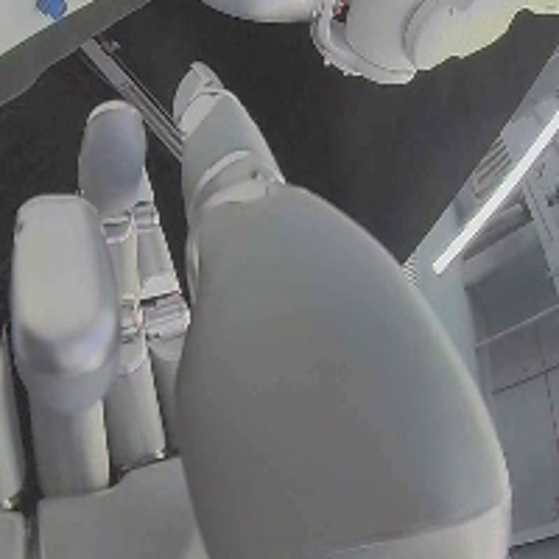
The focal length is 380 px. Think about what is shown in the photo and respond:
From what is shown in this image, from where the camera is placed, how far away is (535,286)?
2.889 m

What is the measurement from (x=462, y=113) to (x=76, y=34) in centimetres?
136.0

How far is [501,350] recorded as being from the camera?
10.696ft

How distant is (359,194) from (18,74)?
1265 millimetres

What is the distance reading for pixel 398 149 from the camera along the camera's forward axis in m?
1.354

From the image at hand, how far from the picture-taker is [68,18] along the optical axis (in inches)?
12.67

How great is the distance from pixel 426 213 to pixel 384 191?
0.212 meters

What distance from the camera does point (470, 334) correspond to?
326.8 cm

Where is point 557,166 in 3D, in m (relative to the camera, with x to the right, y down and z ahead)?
(2.631, -0.764, 2.978)

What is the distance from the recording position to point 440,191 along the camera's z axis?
1.445 metres

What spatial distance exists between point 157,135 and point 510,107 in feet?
4.350

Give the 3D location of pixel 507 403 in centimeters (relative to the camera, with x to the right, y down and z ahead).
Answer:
(205.9, 92.6, 306.8)

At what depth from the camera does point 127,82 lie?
34.14 inches

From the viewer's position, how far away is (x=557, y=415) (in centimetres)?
265.6

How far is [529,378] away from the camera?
2.989 meters

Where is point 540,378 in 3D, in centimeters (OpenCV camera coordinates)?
(231.3, 74.2, 291.9)
